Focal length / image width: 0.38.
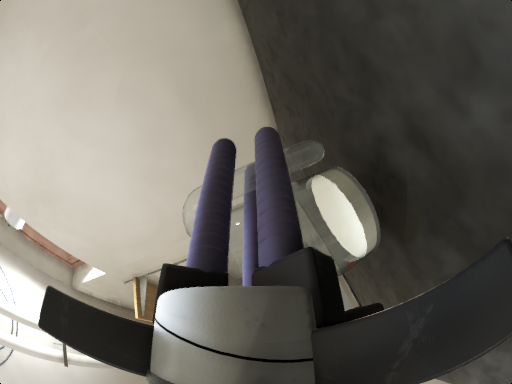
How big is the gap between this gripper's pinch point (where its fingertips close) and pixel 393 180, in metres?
0.14

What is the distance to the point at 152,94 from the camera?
0.32m

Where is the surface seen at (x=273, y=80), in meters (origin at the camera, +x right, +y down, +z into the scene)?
(0.034, -0.214, 0.325)

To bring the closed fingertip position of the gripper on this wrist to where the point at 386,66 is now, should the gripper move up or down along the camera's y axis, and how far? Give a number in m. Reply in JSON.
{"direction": "up", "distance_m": 0.058}

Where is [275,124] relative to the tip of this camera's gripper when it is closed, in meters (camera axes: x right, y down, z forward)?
(0.055, -0.143, 0.337)

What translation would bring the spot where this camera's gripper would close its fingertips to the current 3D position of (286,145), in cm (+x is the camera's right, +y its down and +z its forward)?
(8.2, -8.5, 33.3)

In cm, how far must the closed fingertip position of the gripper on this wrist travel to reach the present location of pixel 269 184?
6.4

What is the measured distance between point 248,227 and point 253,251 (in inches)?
0.63

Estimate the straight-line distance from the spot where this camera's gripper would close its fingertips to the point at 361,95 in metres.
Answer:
0.11

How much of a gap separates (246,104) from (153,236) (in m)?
0.54

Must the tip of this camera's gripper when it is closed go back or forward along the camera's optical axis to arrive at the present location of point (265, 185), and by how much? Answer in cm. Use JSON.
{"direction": "back", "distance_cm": 5.5}

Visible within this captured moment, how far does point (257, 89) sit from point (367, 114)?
12.27 inches

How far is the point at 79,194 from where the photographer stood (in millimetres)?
389

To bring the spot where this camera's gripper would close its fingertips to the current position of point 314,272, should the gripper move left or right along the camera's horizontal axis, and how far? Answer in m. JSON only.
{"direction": "right", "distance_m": 0.020}

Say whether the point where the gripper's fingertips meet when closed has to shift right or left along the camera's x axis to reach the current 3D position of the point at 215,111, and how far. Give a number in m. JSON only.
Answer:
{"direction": "left", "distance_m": 0.086}

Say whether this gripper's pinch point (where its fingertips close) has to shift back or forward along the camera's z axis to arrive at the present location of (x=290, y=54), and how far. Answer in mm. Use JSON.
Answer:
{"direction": "forward", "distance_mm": 75}

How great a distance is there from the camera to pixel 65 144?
0.29 meters

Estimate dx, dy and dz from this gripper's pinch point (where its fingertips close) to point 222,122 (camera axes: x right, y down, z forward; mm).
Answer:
(-73, -131, 287)

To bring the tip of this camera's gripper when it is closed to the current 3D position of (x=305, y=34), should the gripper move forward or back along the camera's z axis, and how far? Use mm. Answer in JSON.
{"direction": "forward", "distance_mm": 19}

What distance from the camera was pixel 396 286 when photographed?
195mm
